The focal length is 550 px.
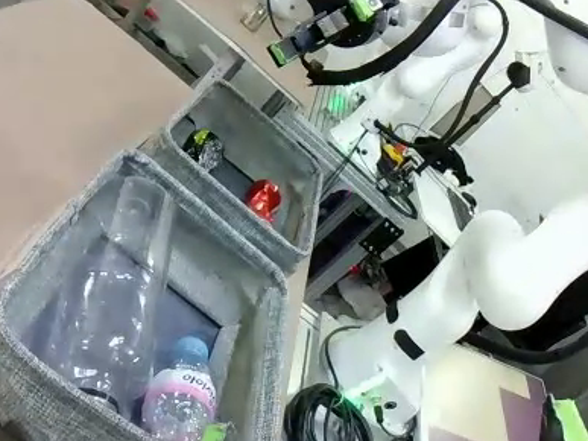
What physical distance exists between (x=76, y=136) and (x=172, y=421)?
37.8cm

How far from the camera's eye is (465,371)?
1104 millimetres

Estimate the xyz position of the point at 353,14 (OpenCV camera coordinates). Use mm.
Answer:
(62, -217, 549)

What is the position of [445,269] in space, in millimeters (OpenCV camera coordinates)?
(240, 75, 845)

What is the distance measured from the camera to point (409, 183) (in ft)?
7.016

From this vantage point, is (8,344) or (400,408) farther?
(400,408)

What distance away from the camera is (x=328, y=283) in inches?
83.20

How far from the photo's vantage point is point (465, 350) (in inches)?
46.07

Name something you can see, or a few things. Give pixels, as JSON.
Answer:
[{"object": "Can basket", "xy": [290, 224]}, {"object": "red can", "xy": [265, 195]}]

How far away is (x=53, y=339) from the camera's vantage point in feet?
1.323

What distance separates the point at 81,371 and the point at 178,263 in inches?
6.71

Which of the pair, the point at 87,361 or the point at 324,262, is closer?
the point at 87,361

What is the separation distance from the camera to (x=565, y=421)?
0.117 meters

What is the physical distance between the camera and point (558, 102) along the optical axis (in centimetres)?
297.2

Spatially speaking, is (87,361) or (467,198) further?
(467,198)

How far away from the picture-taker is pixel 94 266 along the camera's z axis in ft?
1.604

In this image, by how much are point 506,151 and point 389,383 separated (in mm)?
2672

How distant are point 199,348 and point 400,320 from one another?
1.499 feet
